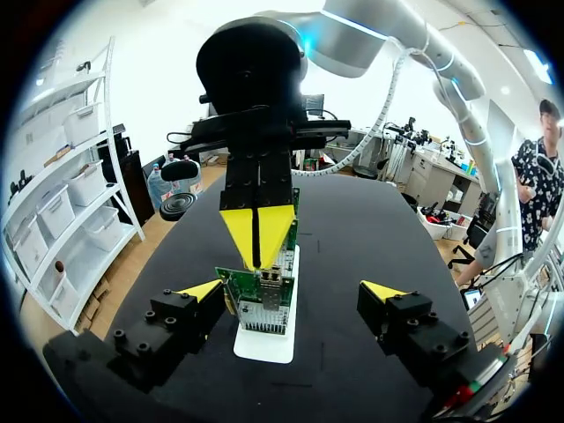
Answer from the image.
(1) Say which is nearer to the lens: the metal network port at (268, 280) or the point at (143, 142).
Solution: Looks like the metal network port at (268, 280).
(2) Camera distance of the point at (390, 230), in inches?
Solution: The camera is 17.4 inches from the point at (390, 230).
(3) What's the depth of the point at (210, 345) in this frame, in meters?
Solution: It's roughly 0.196 meters from the lens.
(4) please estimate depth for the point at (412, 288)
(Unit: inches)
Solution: It's 11.4 inches away.
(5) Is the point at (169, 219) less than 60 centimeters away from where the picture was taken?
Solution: No.
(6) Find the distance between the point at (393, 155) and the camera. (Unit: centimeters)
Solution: 233.3 centimeters.
